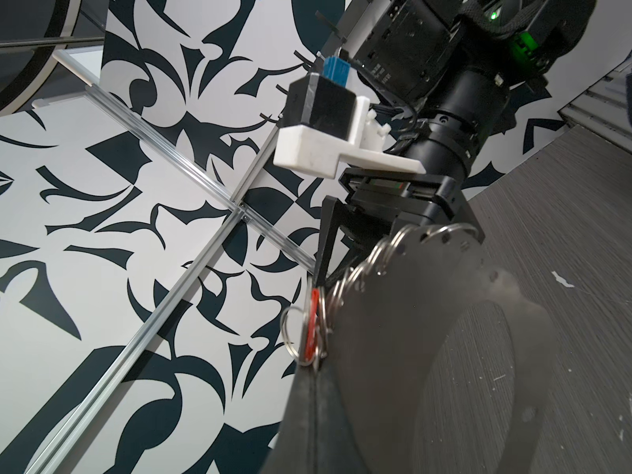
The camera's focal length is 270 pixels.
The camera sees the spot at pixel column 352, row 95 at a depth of 14.0 centimeters.
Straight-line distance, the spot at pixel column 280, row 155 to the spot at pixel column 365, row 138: 5.2 centimeters.
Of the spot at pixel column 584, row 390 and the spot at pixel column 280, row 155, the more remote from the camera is the spot at pixel column 584, row 390.
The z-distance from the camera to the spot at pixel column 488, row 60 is 19.4 centimeters.
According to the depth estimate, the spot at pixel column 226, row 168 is 80.3 centimeters from the camera.
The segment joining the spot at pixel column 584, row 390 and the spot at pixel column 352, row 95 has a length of 37.7 centimeters.
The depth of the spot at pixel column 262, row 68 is 61.5 centimeters.
